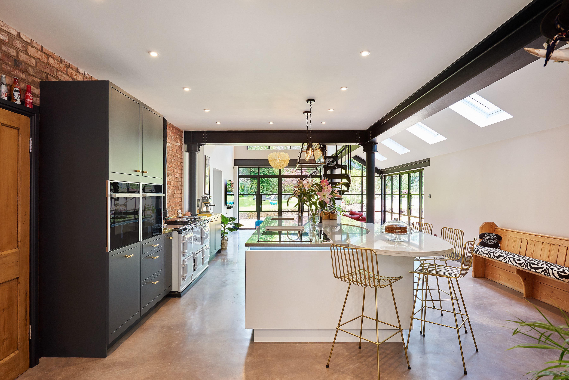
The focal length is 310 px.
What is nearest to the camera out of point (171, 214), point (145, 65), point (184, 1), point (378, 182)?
point (184, 1)

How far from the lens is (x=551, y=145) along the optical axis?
3887mm

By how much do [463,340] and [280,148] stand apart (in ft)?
30.1

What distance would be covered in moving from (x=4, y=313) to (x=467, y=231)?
630cm

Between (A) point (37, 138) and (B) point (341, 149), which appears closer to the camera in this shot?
(A) point (37, 138)

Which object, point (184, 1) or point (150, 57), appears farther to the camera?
point (150, 57)

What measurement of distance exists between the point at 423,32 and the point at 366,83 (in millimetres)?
1075

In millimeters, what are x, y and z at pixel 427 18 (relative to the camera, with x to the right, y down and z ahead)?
(1061, -1272, 2260)

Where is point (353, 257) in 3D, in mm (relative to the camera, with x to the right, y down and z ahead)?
(509, 503, 2258)

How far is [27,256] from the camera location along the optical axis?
2367 millimetres

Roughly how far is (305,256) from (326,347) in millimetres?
828

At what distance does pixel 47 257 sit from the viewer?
8.27ft

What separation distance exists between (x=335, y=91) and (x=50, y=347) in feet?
12.5

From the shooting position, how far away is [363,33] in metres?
2.48

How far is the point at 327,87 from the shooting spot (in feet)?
12.0

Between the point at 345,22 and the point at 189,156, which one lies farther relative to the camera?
the point at 189,156

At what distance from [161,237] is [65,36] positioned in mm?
2161

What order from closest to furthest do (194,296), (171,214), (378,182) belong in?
(194,296)
(171,214)
(378,182)

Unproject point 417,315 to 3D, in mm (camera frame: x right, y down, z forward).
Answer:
(1487, 1396, 3402)

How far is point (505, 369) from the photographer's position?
7.87ft

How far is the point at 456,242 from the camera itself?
3.21 m

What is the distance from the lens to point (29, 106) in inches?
92.8

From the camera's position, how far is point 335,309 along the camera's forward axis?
2.79 meters
